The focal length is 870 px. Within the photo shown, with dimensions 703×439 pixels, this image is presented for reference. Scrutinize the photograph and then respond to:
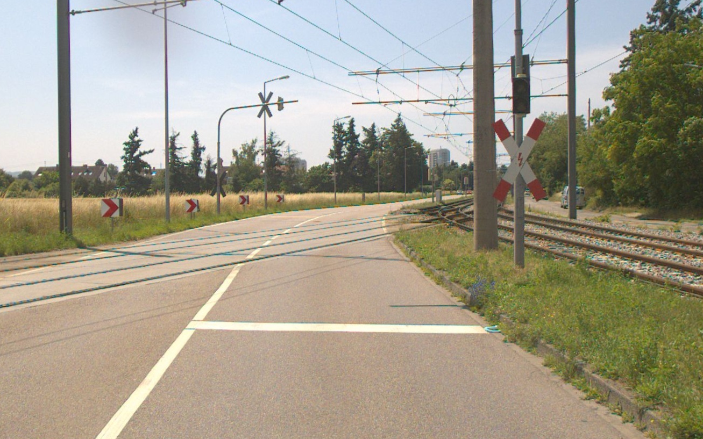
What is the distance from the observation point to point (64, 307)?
10.2 metres

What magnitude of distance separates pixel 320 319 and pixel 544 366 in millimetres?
2976

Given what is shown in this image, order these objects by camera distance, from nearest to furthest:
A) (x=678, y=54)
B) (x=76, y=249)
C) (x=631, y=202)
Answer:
(x=76, y=249)
(x=678, y=54)
(x=631, y=202)

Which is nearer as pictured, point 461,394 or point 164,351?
point 461,394

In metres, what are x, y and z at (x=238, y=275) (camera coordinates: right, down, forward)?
(-1.84, 0.88, 14.15)

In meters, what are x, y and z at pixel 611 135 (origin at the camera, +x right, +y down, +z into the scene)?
(14.54, -4.52, 49.51)

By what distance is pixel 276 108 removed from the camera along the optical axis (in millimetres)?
42284

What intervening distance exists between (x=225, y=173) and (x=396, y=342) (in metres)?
35.5

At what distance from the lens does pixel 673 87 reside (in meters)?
48.7

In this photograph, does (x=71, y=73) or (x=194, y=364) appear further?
(x=71, y=73)

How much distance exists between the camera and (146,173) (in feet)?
81.9

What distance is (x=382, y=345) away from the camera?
8.40 m

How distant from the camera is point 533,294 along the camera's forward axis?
9960 millimetres

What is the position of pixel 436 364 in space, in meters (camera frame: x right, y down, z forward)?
(0.73, 1.19, 7.58)

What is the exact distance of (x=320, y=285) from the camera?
13.2 metres

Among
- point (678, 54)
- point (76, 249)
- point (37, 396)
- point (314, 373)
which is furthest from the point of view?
point (678, 54)

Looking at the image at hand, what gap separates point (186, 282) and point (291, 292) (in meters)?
1.80

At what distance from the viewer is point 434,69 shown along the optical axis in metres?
45.0

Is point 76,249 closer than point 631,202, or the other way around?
point 76,249

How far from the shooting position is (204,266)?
15.8 meters

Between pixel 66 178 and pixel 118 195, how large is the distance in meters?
8.14

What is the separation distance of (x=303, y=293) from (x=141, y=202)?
22.7m

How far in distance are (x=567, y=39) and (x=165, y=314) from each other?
3746 centimetres
